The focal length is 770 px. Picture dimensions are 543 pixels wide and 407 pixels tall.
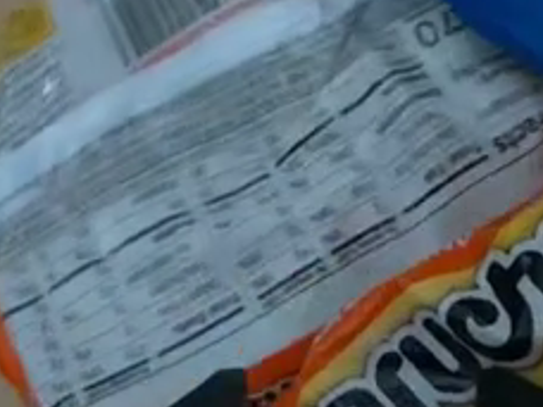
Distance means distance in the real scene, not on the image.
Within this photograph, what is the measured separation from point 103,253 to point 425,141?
0.202 ft

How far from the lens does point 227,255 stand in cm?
13.6

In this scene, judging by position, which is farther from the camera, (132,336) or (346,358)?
(132,336)

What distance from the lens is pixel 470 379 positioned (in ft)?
0.344

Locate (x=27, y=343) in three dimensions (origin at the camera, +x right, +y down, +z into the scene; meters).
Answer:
(-0.046, 0.027, 0.145)

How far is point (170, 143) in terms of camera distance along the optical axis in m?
0.144

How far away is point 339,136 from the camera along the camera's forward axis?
13.8 centimetres

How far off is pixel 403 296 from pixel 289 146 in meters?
0.040

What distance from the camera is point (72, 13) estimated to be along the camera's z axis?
0.530ft

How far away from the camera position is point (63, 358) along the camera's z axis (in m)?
0.141

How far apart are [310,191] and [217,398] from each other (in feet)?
0.174

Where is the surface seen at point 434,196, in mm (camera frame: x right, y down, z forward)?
(28, -1, 130)

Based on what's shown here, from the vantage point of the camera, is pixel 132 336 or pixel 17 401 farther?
pixel 17 401

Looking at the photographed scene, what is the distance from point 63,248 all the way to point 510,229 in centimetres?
8.3

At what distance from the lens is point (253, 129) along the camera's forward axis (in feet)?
0.463

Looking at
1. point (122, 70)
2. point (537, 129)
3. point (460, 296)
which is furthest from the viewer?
point (122, 70)

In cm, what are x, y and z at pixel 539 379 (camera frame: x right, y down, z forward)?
(3.6, 2.3, 9.9)

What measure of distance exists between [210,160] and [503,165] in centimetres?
5.1

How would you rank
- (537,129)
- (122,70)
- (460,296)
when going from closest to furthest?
(460,296)
(537,129)
(122,70)

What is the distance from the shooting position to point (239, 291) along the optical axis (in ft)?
0.439

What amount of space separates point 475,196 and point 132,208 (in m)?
0.061

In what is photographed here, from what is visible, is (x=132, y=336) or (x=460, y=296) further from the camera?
(x=132, y=336)

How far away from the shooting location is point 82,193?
148 mm
